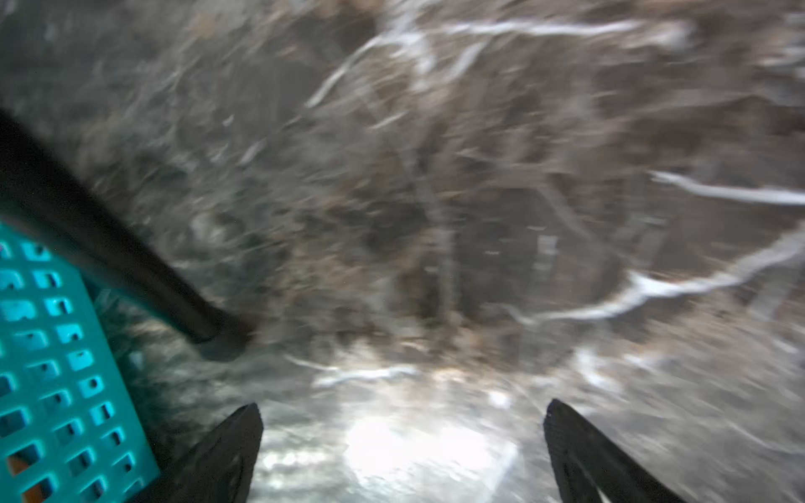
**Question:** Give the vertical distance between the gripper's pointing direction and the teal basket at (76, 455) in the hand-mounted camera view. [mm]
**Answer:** 16 down

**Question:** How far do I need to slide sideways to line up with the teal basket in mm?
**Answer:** 116 left

